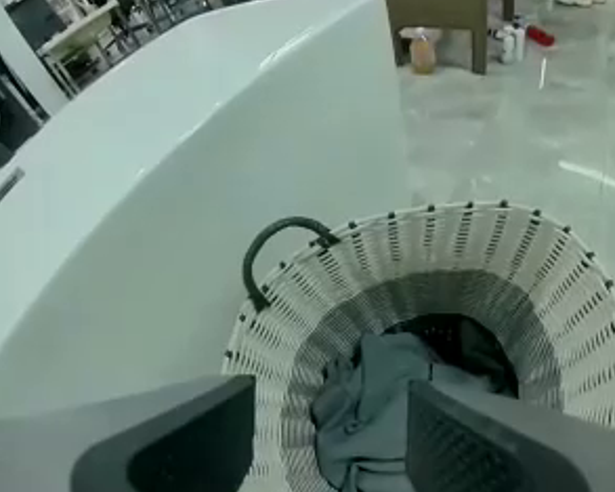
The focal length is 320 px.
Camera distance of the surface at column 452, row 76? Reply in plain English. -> The estimated depth of the surface at column 452, row 76 from the camera is 1.174 m.
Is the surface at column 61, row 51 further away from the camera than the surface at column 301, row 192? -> Yes.
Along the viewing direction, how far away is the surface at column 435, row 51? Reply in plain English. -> From the lens, the surface at column 435, row 51 is about 1.208 m away.
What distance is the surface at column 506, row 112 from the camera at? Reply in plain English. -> In this image, the depth of the surface at column 506, row 112 is roughly 0.960 m.
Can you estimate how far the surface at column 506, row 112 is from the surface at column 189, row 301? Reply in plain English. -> The distance of the surface at column 189, row 301 from the surface at column 506, row 112 is about 1.187 m.
